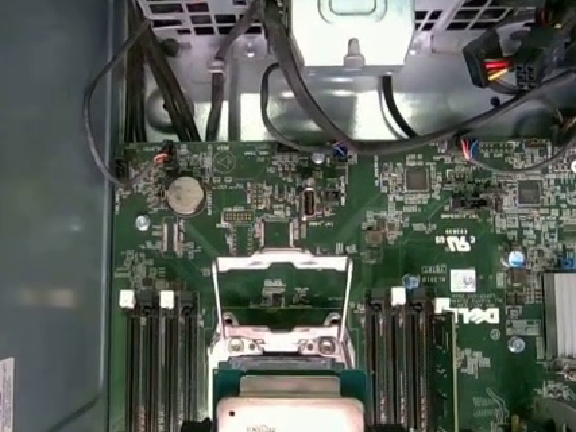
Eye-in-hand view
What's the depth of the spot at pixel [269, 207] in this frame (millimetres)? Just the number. 285
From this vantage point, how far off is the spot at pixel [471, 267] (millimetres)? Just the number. 285
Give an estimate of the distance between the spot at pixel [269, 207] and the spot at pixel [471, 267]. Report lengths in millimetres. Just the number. 110
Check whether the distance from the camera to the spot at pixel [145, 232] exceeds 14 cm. yep
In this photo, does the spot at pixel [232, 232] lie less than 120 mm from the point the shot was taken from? nope
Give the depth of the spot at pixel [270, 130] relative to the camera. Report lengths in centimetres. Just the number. 28.4
